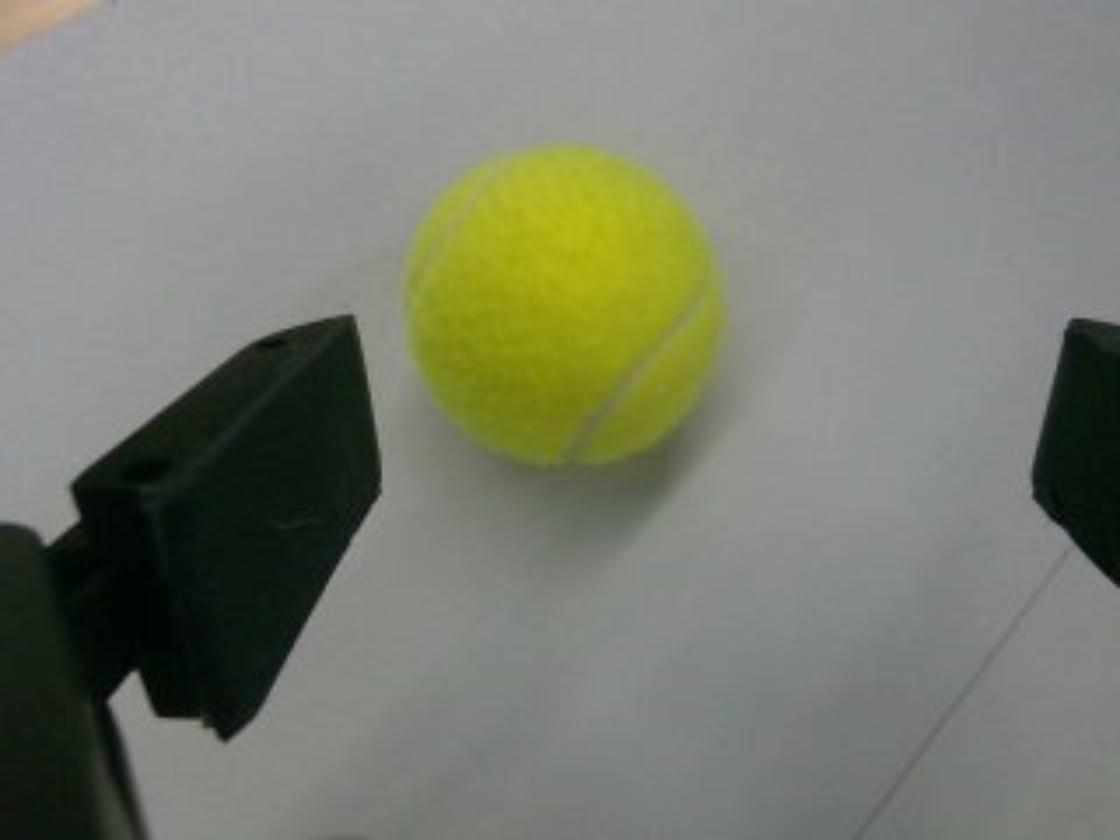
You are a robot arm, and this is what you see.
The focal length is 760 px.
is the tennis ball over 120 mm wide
no

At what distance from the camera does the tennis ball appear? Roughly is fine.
roughly 132 mm

